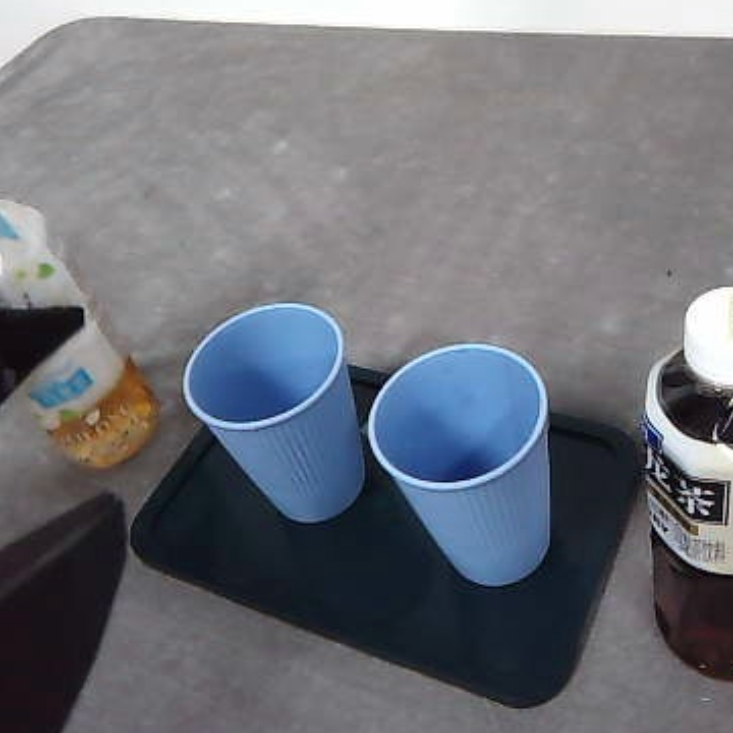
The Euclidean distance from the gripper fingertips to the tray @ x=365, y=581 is 37.8 cm.
